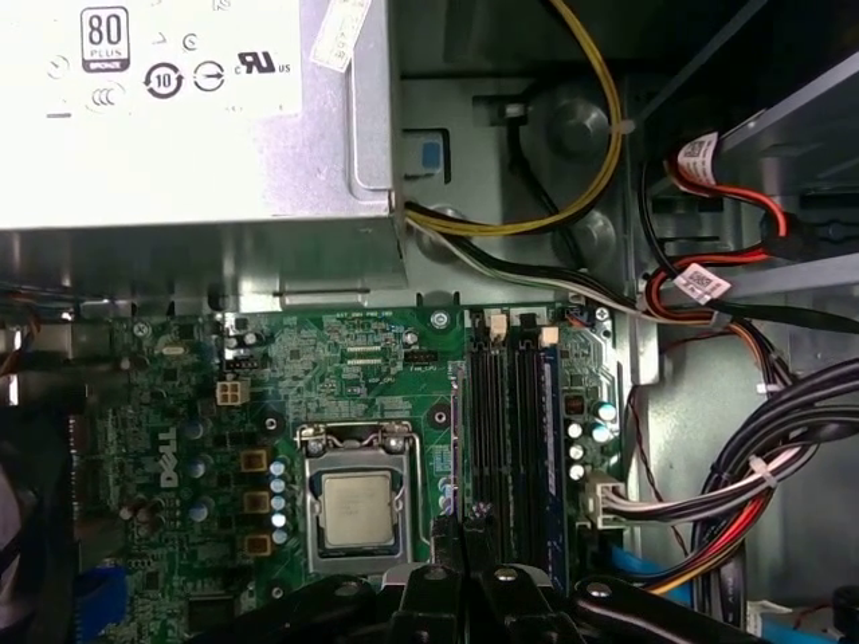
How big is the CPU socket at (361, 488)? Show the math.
Real size ≈ 6.5 cm
Opposite edges: (357, 423), (368, 573)
Size in pixels = √((368 − 357)² + (573 − 423)²) = 150 px
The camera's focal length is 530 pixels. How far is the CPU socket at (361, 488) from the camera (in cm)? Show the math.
Depth = focal length × real size / size in pixels = 530 × 6.5 / 150 = 23.0 cm
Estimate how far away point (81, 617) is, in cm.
20.5
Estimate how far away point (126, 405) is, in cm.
23.4
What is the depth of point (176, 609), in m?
0.233
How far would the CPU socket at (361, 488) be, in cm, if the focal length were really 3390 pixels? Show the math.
Depth = focal length × real size / size in pixels = 3390 × 6.5 / 150 = 146.9 cm
